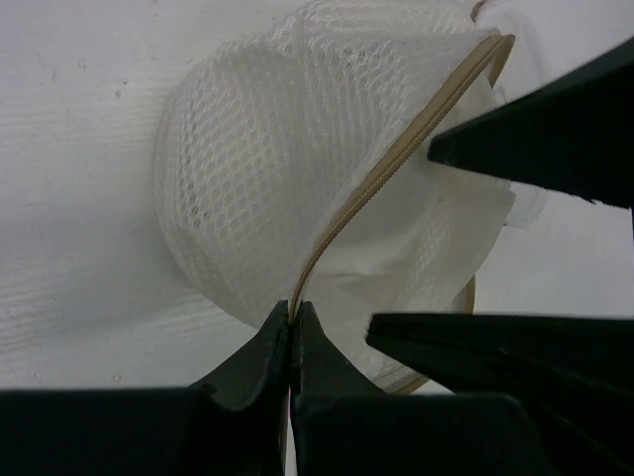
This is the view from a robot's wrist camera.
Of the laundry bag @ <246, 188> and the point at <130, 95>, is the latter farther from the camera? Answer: yep
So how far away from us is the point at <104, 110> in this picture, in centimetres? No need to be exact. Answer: 19 cm
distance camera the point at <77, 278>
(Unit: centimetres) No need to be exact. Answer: 19 cm
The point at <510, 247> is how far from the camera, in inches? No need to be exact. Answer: 13 in
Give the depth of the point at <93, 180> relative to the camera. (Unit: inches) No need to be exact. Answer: 7 in
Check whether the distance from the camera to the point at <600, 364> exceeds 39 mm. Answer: yep
